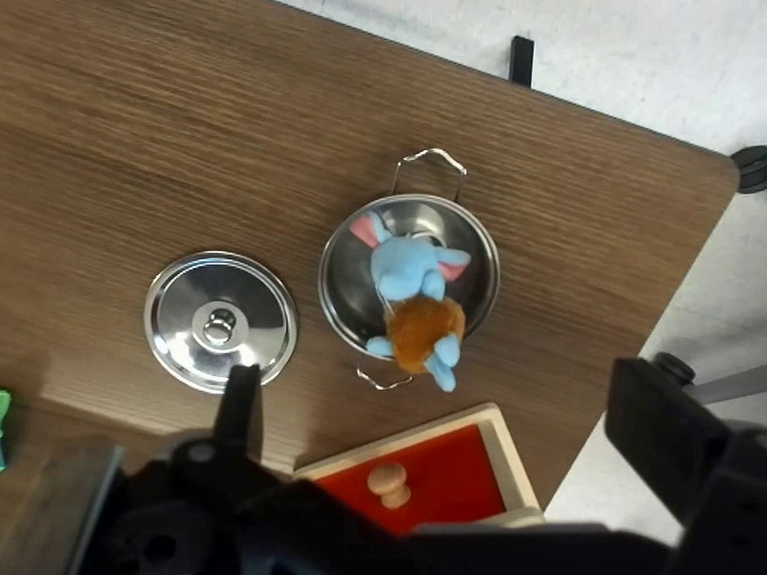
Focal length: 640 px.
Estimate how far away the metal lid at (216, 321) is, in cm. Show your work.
Actual size ≈ 9.8 cm
Edge pixels: (147, 337), (293, 304)
Size in pixels = √((293 - 147)² + (337 - 304)²) = 150 px
Distance from the camera = focal length · actual size / size in pixels = 640 · 9.8 / 150 = 41.8 cm
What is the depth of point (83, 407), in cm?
44.5
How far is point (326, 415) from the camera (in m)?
0.435
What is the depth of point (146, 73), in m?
0.355
